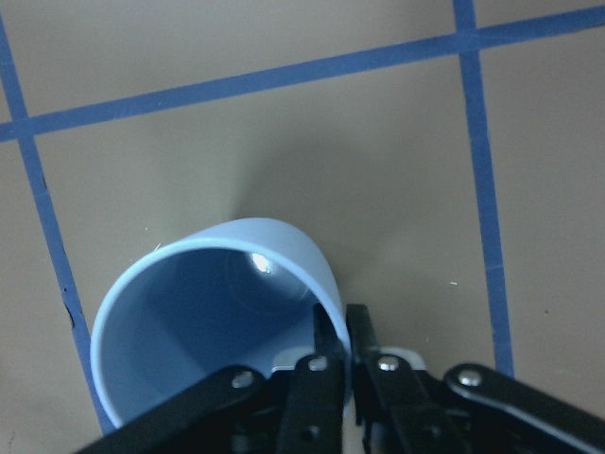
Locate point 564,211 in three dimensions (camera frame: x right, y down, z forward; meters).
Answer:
(0.132, -0.007, 0.229)

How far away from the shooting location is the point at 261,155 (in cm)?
23.4

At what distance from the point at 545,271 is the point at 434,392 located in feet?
0.537

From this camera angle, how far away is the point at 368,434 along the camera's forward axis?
0.370 feet

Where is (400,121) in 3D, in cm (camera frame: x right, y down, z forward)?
(4.6, -5.3, 22.6)

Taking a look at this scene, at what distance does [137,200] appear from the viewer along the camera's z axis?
0.800ft

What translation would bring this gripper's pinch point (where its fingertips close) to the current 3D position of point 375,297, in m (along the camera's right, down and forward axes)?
(0.025, 0.001, 0.086)

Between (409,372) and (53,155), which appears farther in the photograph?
(53,155)

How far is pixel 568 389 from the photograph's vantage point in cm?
24.8

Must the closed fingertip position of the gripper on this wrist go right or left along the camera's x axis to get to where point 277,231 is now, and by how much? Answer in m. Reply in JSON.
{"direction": "left", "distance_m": 0.027}

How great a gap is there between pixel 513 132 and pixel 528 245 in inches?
2.35

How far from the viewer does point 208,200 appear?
241 mm

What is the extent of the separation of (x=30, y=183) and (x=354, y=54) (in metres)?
0.191

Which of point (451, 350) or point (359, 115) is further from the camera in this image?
point (451, 350)

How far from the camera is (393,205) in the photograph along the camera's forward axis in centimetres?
23.5

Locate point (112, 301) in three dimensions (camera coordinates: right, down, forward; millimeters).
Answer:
(-61, 24, 137)

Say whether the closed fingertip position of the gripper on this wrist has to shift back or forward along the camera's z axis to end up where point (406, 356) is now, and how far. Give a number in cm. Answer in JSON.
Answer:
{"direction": "back", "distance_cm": 3.4}

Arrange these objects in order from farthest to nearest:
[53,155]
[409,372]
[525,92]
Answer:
[53,155] > [525,92] > [409,372]

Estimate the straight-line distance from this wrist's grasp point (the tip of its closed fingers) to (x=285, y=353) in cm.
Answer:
4.1

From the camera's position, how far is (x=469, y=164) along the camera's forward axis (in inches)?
8.97

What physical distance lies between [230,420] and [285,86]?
17.1 cm

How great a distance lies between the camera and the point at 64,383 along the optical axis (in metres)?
0.269

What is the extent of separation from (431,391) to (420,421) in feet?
0.073

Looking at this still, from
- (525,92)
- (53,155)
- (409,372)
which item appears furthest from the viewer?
(53,155)

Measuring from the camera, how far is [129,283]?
14.0 centimetres

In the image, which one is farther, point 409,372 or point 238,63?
point 238,63

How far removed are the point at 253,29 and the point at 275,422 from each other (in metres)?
0.195
